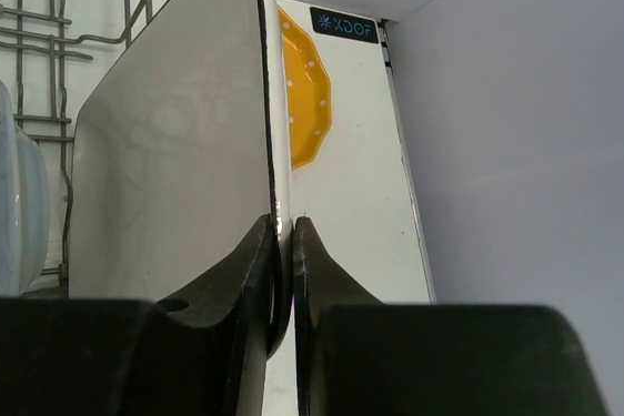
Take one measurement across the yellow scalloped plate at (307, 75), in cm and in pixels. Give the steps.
Physical size ≈ 14.3 cm
Edge pixels: (303, 29), (314, 156)
Size in the image = sqrt((314 - 303)^2 + (156 - 29)^2) = 127 px
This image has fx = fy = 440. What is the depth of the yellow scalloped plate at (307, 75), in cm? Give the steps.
Distance = focal length * physical size / size in the image = 440 * 14.3 / 127 = 49.5 cm
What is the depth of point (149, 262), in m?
0.220
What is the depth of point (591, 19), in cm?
42.7
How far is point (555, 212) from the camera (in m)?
0.463
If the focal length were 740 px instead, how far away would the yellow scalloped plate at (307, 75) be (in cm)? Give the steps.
Distance = focal length * physical size / size in the image = 740 * 14.3 / 127 = 83.3 cm
